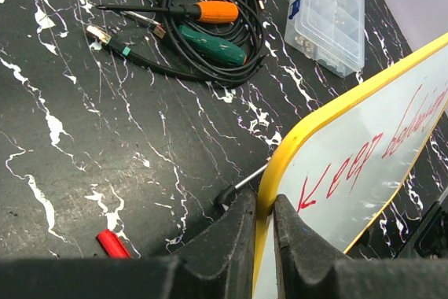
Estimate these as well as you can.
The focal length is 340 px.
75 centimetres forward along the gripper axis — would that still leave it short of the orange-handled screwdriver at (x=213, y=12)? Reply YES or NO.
NO
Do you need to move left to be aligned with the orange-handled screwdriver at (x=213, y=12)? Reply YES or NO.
YES
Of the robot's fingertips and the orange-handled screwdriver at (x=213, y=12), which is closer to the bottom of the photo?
the robot's fingertips
